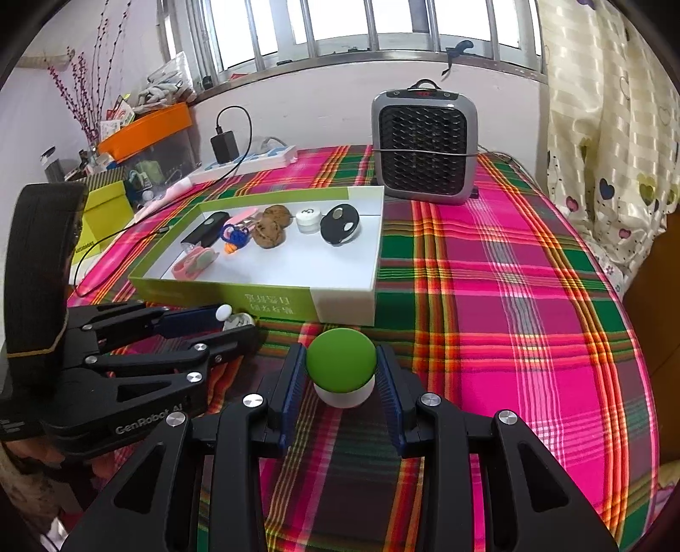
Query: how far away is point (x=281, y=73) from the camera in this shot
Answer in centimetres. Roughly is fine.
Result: Close to 45 cm.
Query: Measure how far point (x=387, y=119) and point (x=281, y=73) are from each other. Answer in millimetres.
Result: Close to 428 mm.
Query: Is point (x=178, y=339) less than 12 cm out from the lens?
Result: No.
